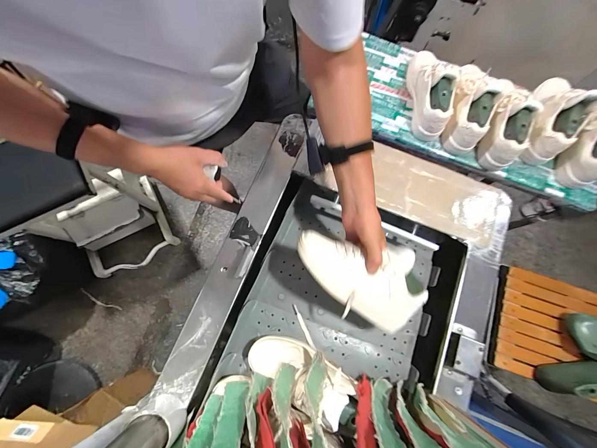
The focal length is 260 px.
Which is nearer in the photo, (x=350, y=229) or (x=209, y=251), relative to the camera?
(x=350, y=229)

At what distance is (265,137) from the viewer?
152.4 centimetres

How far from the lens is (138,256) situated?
1332 millimetres

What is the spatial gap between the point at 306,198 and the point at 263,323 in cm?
33.1

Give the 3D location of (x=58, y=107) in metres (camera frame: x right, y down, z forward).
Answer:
(-0.336, -0.163, 0.370)

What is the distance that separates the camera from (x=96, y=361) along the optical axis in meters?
1.199

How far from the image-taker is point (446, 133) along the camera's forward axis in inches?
28.70

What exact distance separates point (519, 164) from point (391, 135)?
36.6 cm

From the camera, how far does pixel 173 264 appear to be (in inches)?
52.45

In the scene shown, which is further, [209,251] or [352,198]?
[209,251]

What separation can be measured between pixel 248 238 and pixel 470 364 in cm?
52.6

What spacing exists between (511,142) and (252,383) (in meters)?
0.813

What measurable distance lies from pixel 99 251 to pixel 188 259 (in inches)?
15.44

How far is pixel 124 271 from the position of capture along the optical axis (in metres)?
1.297

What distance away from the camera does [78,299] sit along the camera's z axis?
1.276 m

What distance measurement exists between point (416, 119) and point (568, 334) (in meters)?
0.690

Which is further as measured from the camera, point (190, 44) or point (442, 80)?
point (442, 80)

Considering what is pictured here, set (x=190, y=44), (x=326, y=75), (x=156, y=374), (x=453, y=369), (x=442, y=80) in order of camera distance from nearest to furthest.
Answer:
(x=190, y=44)
(x=326, y=75)
(x=453, y=369)
(x=442, y=80)
(x=156, y=374)

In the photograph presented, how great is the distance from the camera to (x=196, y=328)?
0.550 meters

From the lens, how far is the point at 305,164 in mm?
629

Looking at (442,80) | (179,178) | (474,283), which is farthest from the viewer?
(442,80)

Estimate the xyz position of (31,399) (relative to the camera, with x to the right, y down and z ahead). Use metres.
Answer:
(-1.071, 0.707, 1.060)

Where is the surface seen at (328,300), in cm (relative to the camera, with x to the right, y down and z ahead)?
(7.1, 18.3, 62.9)
